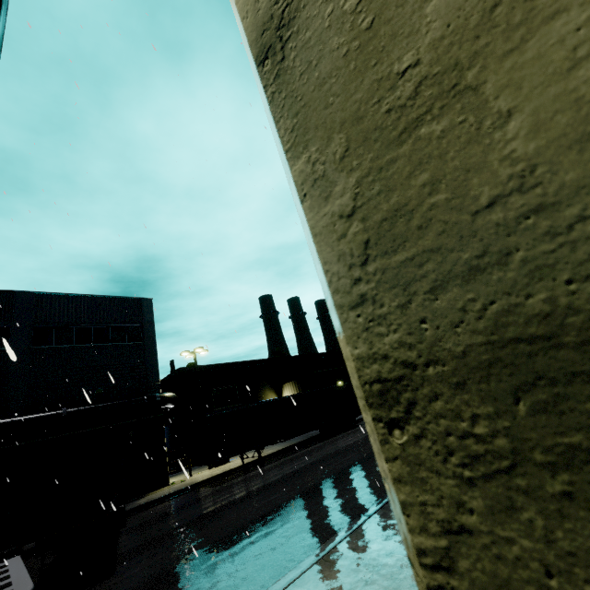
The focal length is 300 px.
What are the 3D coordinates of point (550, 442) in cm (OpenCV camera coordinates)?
(23, 13, 27)

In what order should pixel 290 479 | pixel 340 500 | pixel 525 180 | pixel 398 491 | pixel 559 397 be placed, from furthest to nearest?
pixel 290 479 > pixel 340 500 > pixel 398 491 > pixel 525 180 > pixel 559 397

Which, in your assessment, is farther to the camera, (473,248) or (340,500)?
(340,500)

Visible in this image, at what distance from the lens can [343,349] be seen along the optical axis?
48cm

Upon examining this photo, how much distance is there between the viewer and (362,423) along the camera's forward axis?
93.9ft

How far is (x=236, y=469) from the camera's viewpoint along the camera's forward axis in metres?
20.7

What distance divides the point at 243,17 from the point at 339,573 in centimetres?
680

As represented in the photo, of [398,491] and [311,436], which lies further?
[311,436]

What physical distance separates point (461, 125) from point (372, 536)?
7.52 meters

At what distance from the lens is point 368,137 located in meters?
0.43

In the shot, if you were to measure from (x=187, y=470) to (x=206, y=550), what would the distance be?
25169 millimetres

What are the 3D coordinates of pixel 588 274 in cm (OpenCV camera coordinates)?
(26, -2, 26)

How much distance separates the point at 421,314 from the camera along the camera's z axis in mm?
360

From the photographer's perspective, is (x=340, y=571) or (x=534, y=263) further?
(x=340, y=571)

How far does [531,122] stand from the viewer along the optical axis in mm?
295

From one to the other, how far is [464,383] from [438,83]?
1.18 ft

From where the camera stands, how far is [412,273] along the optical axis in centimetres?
37

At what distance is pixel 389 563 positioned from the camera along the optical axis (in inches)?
188

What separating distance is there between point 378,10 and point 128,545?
15.3m

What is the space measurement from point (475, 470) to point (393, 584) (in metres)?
5.78

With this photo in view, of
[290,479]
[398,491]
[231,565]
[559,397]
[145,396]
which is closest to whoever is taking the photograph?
[559,397]

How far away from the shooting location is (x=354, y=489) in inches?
389

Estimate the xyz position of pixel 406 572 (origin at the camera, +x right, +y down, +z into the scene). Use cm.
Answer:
(168, 419, 446)
